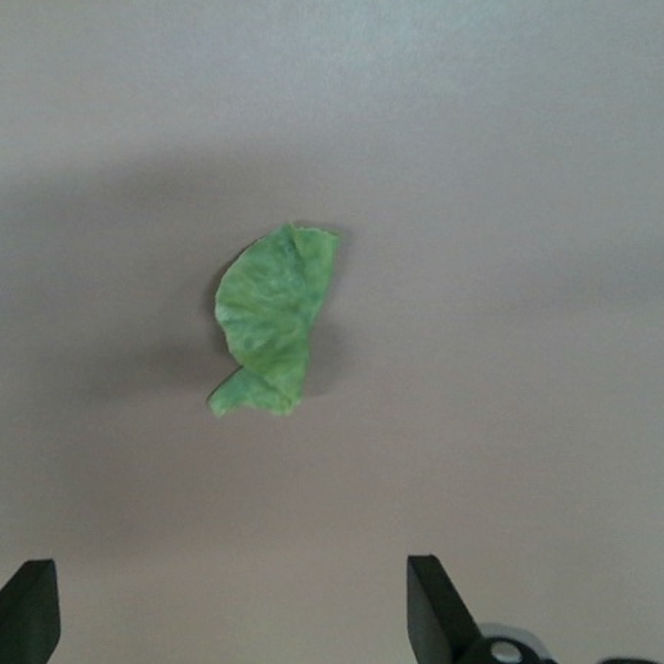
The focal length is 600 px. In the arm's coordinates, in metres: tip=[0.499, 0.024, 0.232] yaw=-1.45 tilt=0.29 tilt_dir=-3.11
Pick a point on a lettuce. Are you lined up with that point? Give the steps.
Lettuce: at (273, 319)
Where the gripper would land: (261, 302)
Gap right in the picture ≈ 0.008 m
Gap up in the picture ≈ -0.011 m
Picture right, in the arm's axes = (cos(yaw), sin(yaw)) = (cos(-1.45), sin(-1.45)) = (0.121, -0.993)
Picture up, in the arm's axes = (-sin(yaw), cos(yaw)) = (0.993, 0.121)
Move = gap right · picture right + gap up · picture up = 0.008 · (0.121, -0.993) + (-0.011) · (0.993, 0.121) = (-0.010, -0.009) m
Target = tip + move = (0.499, 0.024) + (-0.010, -0.009) = (0.489, 0.015) m
Length of the move = √((-0.010)² + (-0.009)²) = 0.013 m
Lined up (within 0.02 m)? 0.013 < 0.02, so yes
